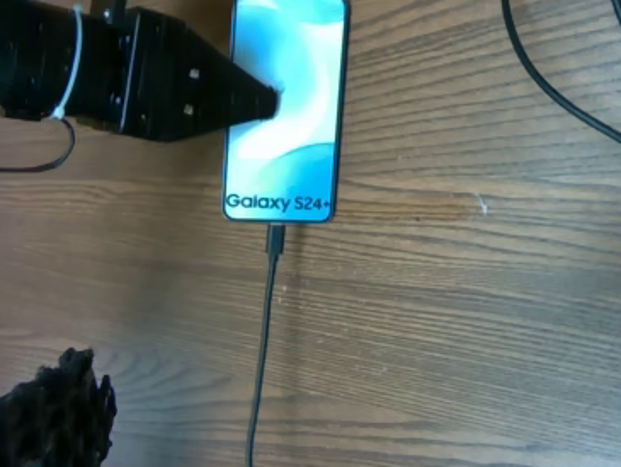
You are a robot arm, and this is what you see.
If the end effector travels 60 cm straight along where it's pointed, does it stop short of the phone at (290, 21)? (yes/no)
No
